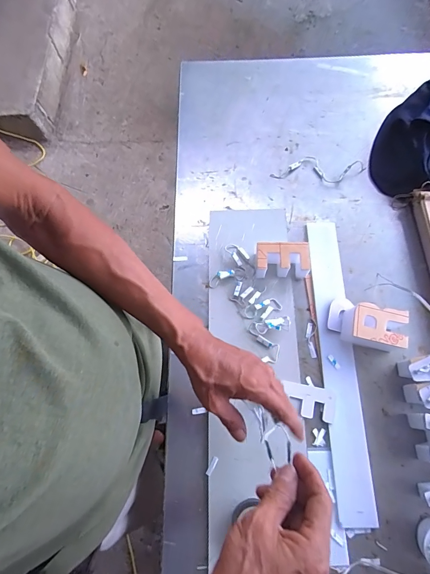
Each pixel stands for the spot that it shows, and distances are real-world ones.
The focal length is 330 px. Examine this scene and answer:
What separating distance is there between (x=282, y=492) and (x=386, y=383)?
293 mm

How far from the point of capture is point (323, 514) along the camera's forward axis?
268 mm

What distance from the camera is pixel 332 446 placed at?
18.38 inches

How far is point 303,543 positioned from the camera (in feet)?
0.825

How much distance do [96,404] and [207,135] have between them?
0.569 m

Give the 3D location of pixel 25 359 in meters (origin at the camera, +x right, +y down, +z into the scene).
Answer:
(-0.144, 0.055, 0.253)

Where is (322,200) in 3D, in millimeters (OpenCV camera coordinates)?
(198, -158, 609)

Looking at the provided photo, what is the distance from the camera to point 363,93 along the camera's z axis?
70.2 cm

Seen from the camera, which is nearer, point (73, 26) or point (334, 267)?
point (334, 267)

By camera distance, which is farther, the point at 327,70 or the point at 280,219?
the point at 327,70

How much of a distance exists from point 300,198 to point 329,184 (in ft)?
0.205

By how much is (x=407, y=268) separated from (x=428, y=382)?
0.194 meters

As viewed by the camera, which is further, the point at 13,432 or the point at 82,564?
the point at 82,564

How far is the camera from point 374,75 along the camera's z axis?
2.356 ft

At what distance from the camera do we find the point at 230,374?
36.2 centimetres

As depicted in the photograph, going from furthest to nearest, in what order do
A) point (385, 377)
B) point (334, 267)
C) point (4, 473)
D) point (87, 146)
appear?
1. point (87, 146)
2. point (334, 267)
3. point (385, 377)
4. point (4, 473)

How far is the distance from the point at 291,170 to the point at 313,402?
41.7 centimetres

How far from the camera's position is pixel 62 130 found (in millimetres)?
1581

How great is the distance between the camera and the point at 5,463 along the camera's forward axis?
233 millimetres

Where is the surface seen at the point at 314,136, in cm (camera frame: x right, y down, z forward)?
(19.7, -29.8, 65.9)

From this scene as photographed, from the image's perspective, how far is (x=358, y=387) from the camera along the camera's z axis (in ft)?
1.616

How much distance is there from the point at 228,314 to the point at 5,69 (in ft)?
5.862

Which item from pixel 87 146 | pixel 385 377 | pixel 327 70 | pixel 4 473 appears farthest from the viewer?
pixel 87 146
